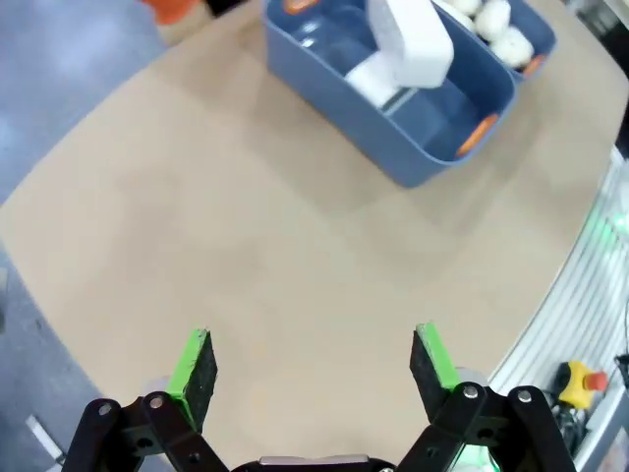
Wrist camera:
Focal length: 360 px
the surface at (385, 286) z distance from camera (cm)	39.5
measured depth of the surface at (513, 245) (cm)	43.0
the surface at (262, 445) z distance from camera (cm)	34.6
